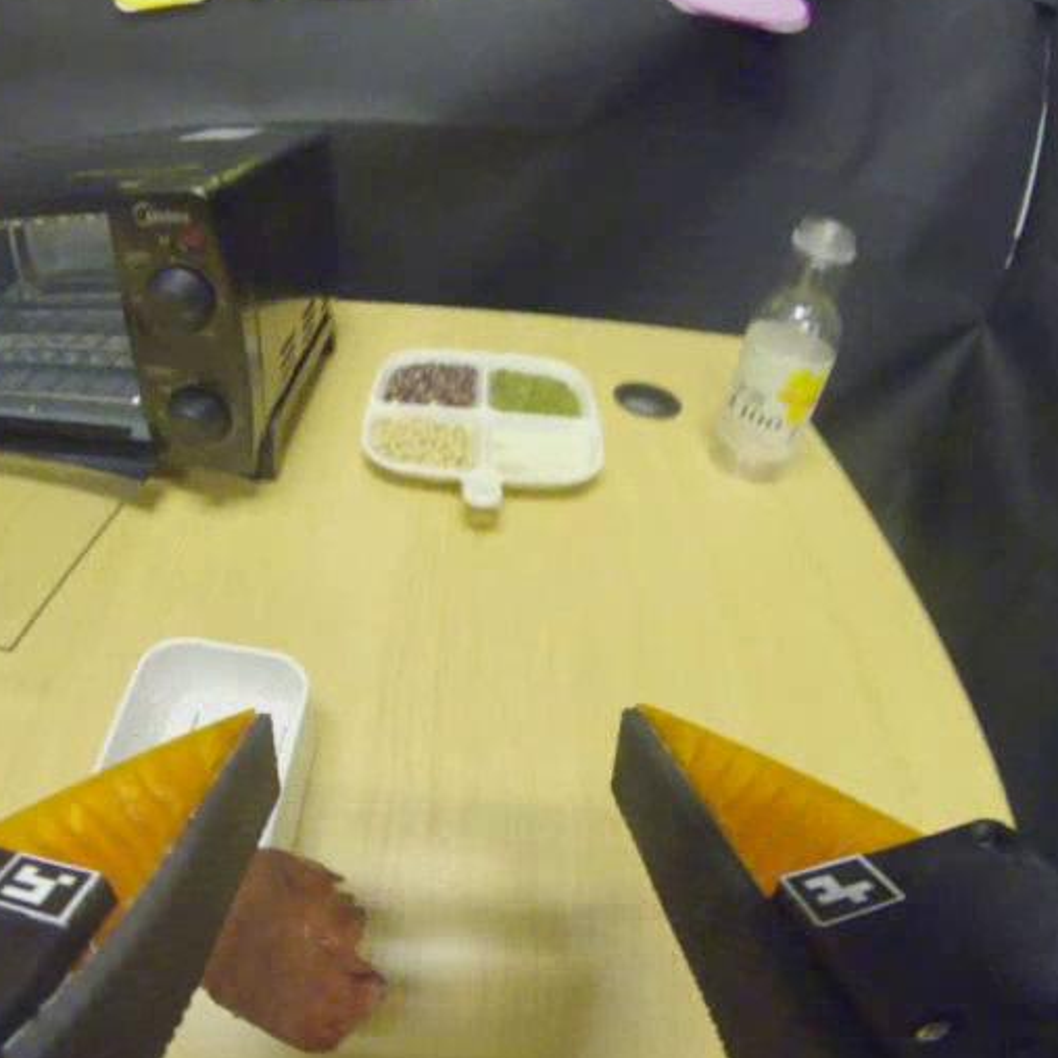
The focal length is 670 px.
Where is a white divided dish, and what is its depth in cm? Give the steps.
Position in the image: (489, 449)
Edges: (362, 422), (601, 437)
Size in pixels = sqrt((601 - 362)^2 + (437 - 422)^2) = 239 px
True size: about 16.0 cm
Depth = focal length * true size / size in pixels = 670 * 16.0 / 239 = 44.9 cm
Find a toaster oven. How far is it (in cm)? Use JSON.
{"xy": [71, 299], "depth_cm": 51.7}
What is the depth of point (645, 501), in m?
0.41
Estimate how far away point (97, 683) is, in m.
0.27
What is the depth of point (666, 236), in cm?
65.6
